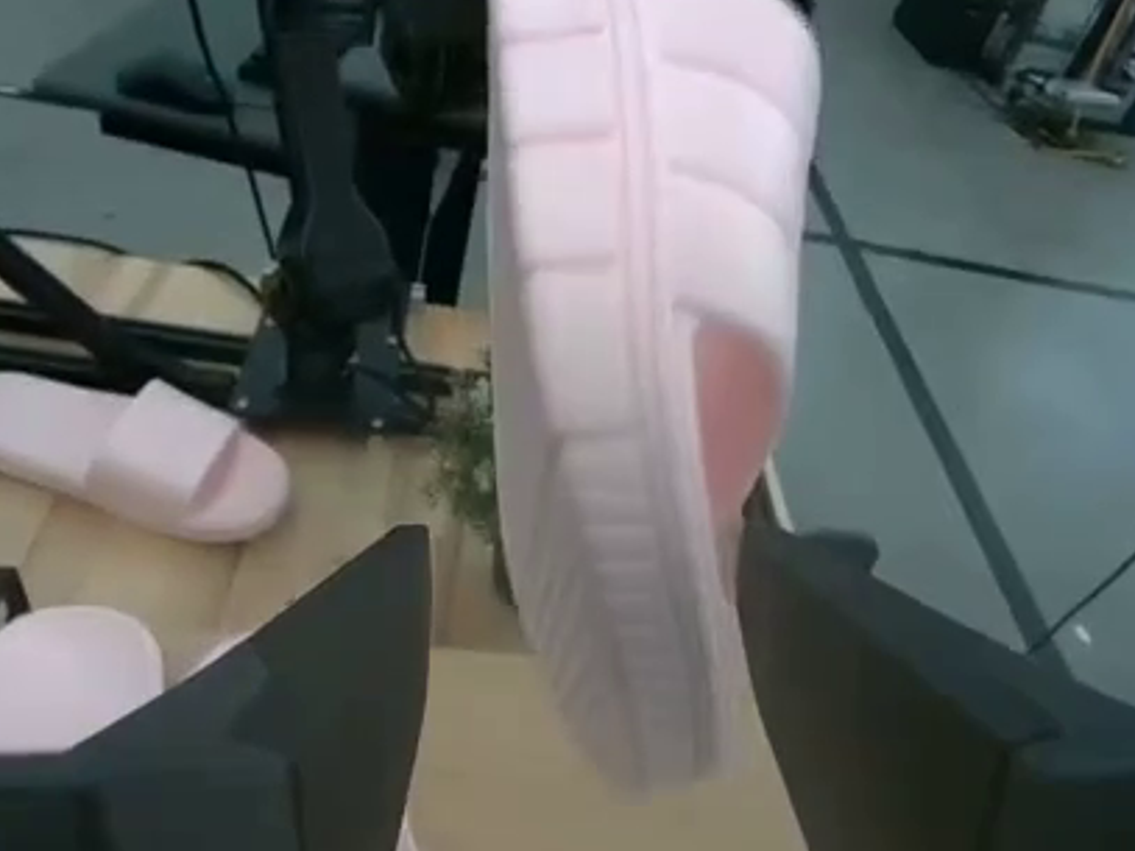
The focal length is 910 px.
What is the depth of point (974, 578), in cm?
192.3
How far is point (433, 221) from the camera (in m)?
1.047
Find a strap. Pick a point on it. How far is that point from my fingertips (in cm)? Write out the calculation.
Where the fingertips would meet: pixel (598, 555), depth ≈ 10.9 cm
Strap: pixel (168, 439), depth ≈ 62.9 cm
Forward = object depth − fingertip depth = 62.9 − 10.9 = 52.0 cm
Right of the fingertips ≈ -24.8 cm
Down from the fingertips ≈ 0.8 cm
Distance = √(forward² + right² + down²) = √(52.0² + (-24.8)² + 0.8²) = 57.6 cm
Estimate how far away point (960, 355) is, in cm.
257.7
